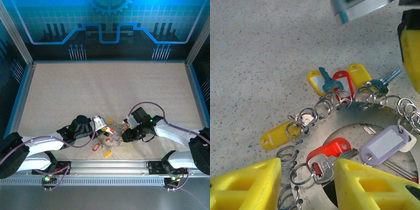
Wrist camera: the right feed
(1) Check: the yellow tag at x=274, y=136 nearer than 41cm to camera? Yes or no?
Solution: Yes
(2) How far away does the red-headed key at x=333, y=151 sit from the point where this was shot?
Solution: Depth: 17.1cm.
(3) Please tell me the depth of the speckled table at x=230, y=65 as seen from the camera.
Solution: Approximately 27.2cm.
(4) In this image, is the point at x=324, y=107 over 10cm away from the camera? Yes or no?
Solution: Yes
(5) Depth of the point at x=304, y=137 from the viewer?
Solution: About 18.6cm.
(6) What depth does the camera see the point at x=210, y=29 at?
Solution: Estimated at 34.5cm.
